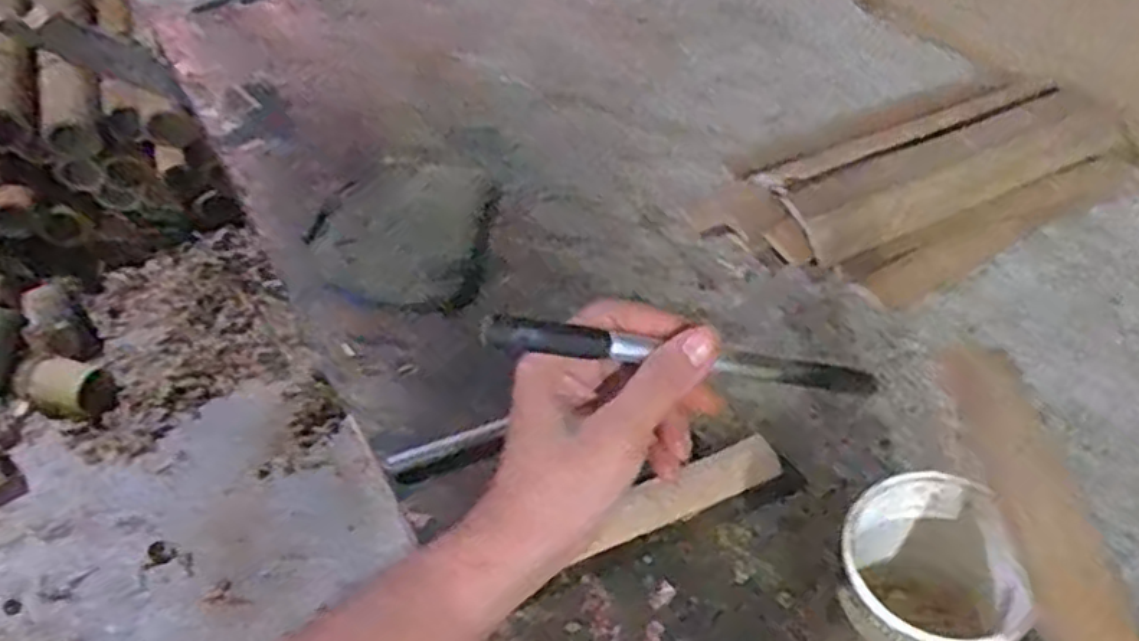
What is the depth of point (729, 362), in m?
0.406
